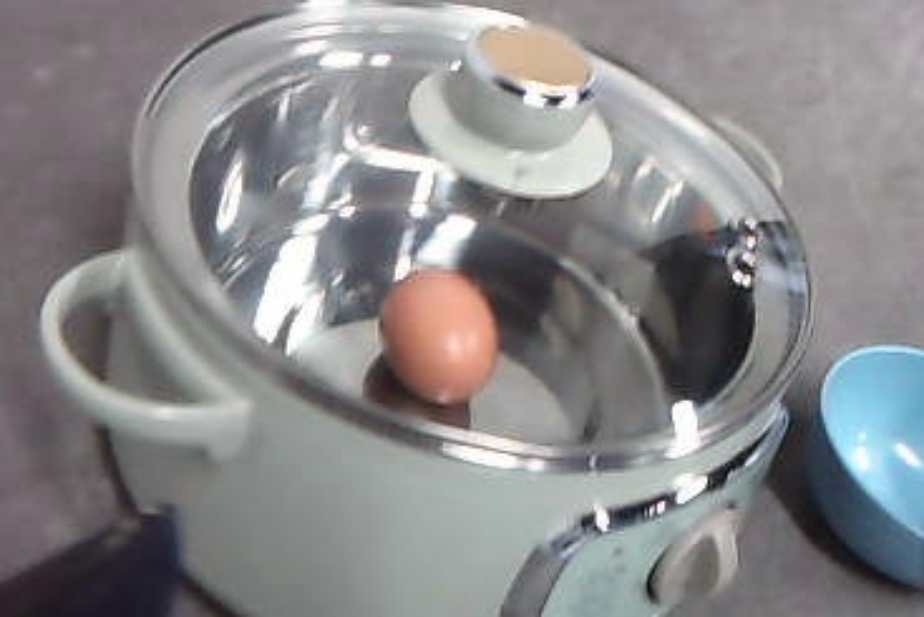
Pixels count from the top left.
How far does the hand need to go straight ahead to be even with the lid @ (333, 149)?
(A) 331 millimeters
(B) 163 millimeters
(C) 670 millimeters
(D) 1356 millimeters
A
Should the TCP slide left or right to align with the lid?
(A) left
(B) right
A
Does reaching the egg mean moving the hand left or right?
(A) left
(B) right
A
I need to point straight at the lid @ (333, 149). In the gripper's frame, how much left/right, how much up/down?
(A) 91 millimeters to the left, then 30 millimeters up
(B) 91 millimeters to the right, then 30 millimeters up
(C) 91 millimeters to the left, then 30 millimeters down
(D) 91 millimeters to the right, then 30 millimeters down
C
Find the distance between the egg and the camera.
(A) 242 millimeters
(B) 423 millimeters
B
